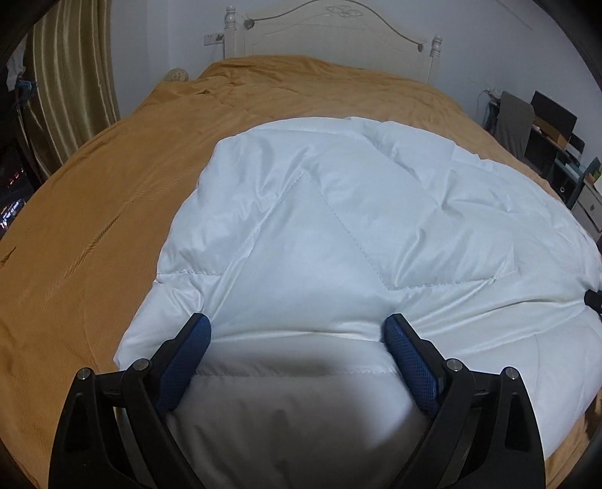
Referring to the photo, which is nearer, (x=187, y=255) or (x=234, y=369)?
(x=234, y=369)

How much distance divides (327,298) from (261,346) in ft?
0.14

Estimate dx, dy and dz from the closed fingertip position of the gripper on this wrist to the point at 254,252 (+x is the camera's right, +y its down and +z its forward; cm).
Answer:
(-2.5, -3.4, 0.5)

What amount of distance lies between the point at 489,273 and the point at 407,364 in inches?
4.90

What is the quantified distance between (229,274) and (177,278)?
0.112ft

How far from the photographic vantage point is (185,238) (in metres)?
0.13

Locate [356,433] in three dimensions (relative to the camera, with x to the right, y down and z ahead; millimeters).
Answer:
(22, 68, 64)

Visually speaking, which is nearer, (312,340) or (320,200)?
(312,340)

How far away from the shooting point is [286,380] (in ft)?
0.30

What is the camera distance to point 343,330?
4.48 inches

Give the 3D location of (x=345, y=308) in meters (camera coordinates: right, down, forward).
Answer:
(0.025, 0.031, 0.119)

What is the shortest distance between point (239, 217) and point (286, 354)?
8.8 centimetres

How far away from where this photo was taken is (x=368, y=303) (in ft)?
0.40

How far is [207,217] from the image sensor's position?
0.14m

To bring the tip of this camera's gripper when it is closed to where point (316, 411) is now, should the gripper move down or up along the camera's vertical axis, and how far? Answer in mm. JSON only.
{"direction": "down", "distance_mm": 29}

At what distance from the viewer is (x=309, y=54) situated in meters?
1.11

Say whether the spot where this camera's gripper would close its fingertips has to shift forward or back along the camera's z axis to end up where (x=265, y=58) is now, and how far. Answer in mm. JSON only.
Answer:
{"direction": "forward", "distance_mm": 811}

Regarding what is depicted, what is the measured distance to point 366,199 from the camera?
0.16 meters

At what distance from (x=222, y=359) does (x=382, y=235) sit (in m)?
0.12

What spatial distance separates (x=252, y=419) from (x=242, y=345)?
0.04 meters

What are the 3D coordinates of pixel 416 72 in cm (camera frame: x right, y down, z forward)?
(87.3, -131.9, 115.7)

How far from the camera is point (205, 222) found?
0.14m

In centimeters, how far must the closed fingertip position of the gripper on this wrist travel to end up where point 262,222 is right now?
6.1

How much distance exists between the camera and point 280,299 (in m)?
0.12

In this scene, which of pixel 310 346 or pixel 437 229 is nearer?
pixel 310 346
